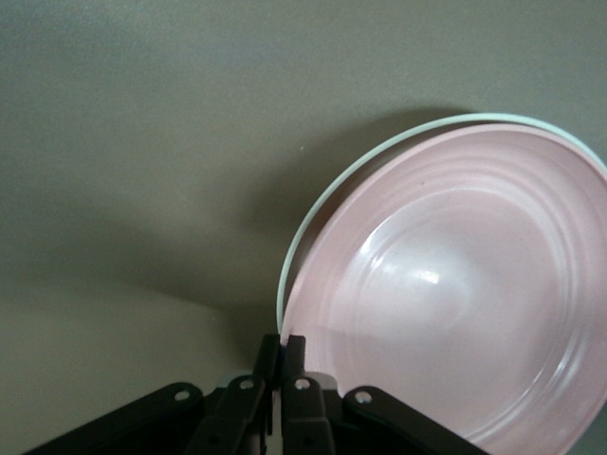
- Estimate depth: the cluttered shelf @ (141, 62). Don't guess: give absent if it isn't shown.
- absent
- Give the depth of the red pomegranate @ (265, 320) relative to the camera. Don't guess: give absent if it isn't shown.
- absent
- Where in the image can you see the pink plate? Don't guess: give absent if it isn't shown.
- (446, 283)
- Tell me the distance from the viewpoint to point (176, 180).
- 7.2 inches.
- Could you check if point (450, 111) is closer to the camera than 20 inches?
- Yes.
